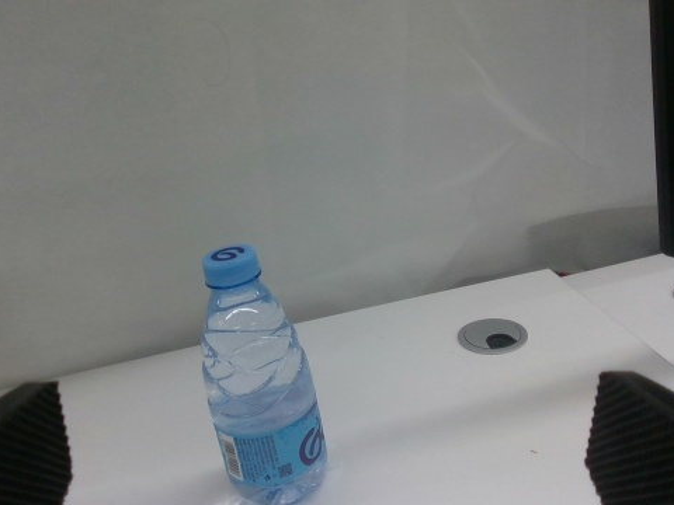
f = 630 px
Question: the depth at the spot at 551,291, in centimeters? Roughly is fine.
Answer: ~63 cm

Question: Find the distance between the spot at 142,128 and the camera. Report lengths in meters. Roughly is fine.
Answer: ~0.55 m

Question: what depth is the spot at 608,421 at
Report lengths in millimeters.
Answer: ~115 mm

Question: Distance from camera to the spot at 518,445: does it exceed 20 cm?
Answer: Yes

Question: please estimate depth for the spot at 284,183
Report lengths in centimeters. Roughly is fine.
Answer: ~61 cm

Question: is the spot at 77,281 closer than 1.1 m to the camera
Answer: Yes

